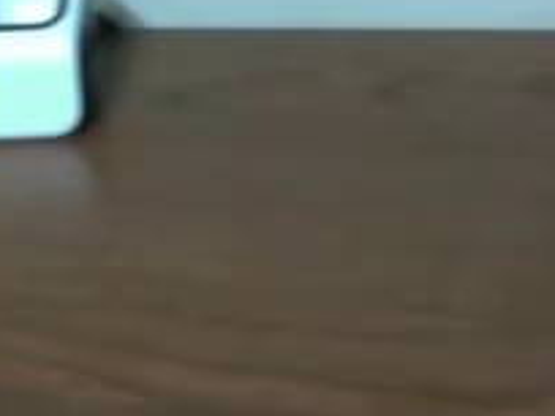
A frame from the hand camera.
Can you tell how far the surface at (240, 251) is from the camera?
The surface at (240, 251) sits about 16.8in away.
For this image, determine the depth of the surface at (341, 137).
I'd estimate 20.2in.
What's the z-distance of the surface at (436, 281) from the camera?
I'd estimate 16.3in.
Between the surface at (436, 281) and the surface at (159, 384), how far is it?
Just about 5.3in.
